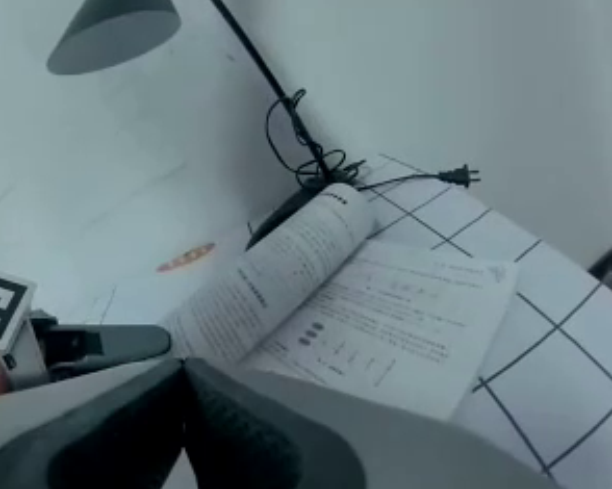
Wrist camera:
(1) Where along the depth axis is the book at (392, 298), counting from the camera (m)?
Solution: 0.293
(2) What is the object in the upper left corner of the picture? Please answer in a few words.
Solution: A lamp shade
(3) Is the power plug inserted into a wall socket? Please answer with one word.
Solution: No
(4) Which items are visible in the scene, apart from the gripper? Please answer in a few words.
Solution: Desk lamp, open book, power cord with plug, grid-patterned cloth
